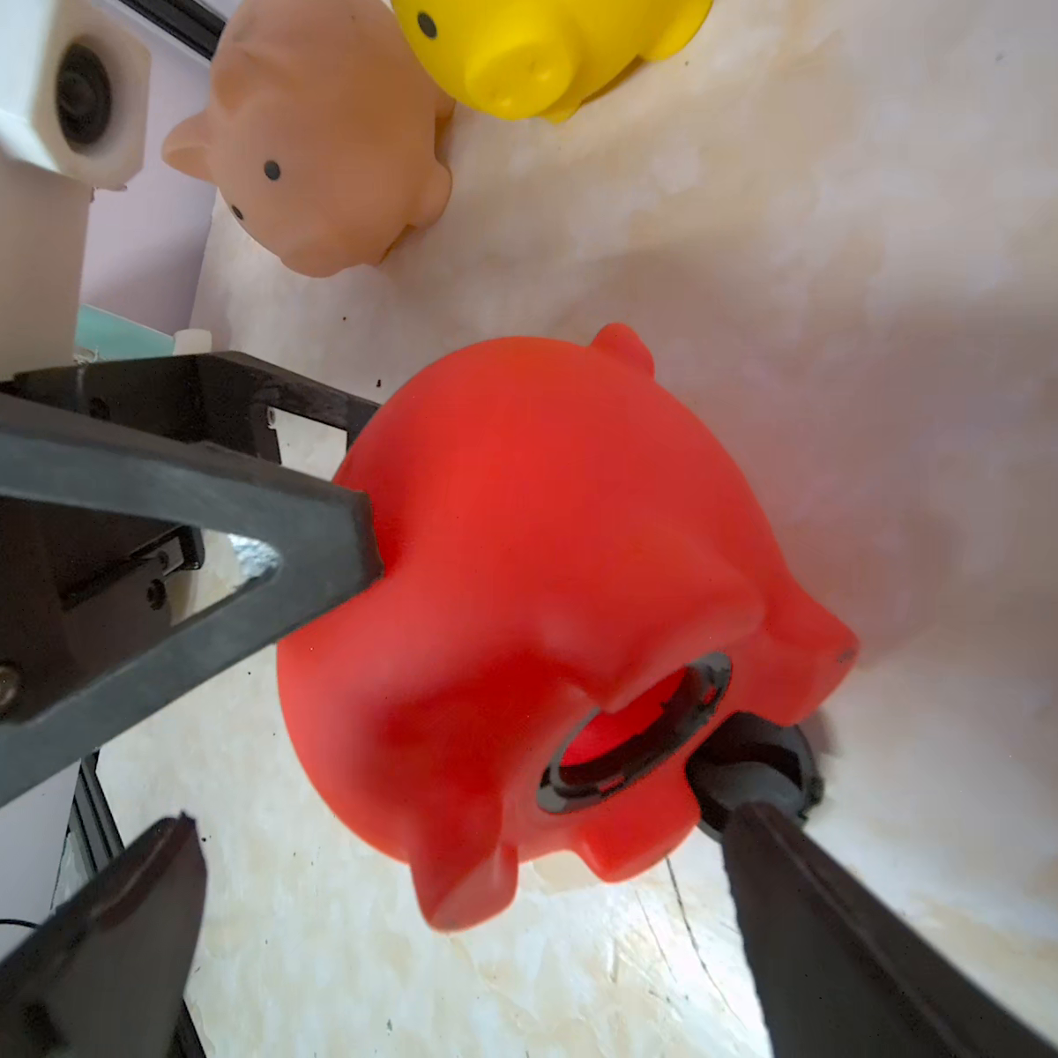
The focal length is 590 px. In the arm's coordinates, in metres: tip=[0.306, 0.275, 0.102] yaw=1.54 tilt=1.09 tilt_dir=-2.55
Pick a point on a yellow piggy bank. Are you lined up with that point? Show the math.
Yellow piggy bank: pixel (518, 56)
Spot straight below the gripper: (488, 844)
Offset right in the image ≈ -0.006 m (measured in the arm's xy plane; from this camera angle, the point appears right of the landing spot)
Offset up in the image ≈ 0.196 m
Image right, in the arm's axes = (cos(yaw), sin(yaw)) = (cos(1.54), sin(1.54)) = (0.031, 1.000)
Image up, in the arm's axes = (-sin(yaw), cos(yaw)) = (-1.000, 0.031)
Move = offset right * image right + offset up * image up = -0.006 * (0.031, 1.000) + 0.196 * (-1.000, 0.031) = (-0.196, 0.000) m
Goal = tip + move = (0.306, 0.275) + (-0.196, 0.000) = (0.110, 0.275) m
Length of the move = sqrt((-0.196)^2 + 0.000^2) = 0.196 m
Lined up (within 0.02 m)? 0.196 >= 0.02, so no
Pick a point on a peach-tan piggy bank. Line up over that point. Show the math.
Peach-tan piggy bank: pixel (313, 134)
Spot straight below the gripper: (488, 844)
Offset right in the image ≈ -0.099 m
Offset up in the image ≈ 0.231 m
Image right, in the arm's axes = (cos(yaw), sin(yaw)) = (cos(1.54), sin(1.54)) = (0.031, 1.000)
Image up, in the arm's axes = (-sin(yaw), cos(yaw)) = (-1.000, 0.031)
Move = offset right * image right + offset up * image up = -0.099 * (0.031, 1.000) + 0.231 * (-1.000, 0.031) = (-0.234, -0.092) m
Goal = tip + move = (0.306, 0.275) + (-0.234, -0.092) = (0.072, 0.183) m
Length of the move = sqrt((-0.234)^2 + (-0.092)^2) = 0.251 m
Lined up before moving (within 0.02 m)? 0.251 >= 0.02, so no
